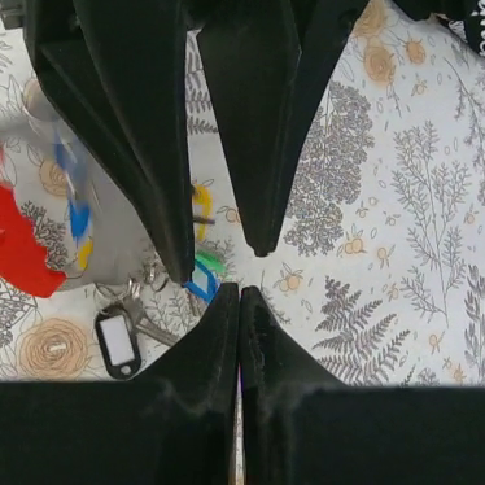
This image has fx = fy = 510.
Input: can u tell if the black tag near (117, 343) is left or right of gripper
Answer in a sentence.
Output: To reach the black tag near (117, 343), the hand has to go left.
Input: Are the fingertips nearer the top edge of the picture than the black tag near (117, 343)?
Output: Yes.
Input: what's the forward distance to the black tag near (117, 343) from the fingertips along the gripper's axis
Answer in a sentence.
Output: The along-axis distance from the fingertips to the black tag near (117, 343) works out to 6.5 centimeters.
